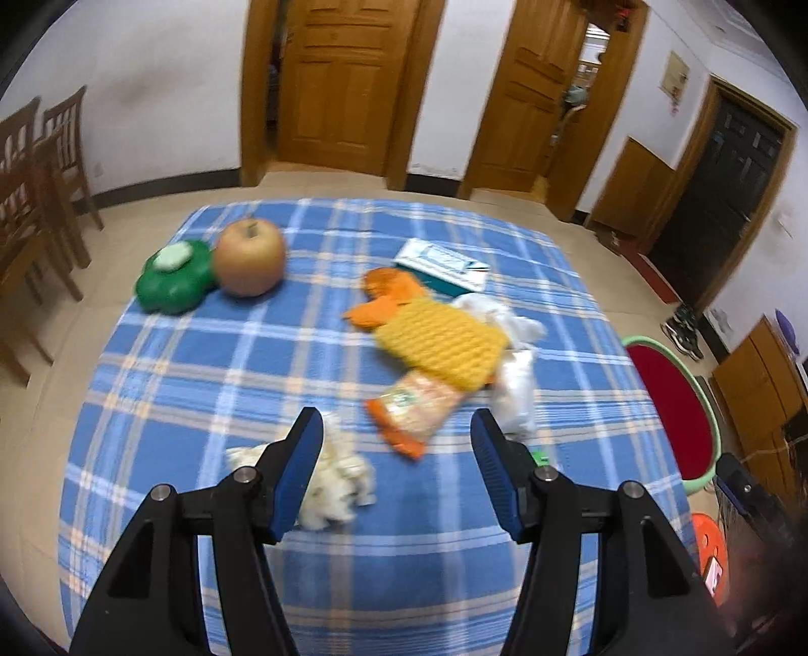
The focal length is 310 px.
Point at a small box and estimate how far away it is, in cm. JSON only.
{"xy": [447, 272], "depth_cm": 29.6}
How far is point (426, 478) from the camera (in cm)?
18.1
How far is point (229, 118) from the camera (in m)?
1.19
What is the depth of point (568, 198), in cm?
197.3
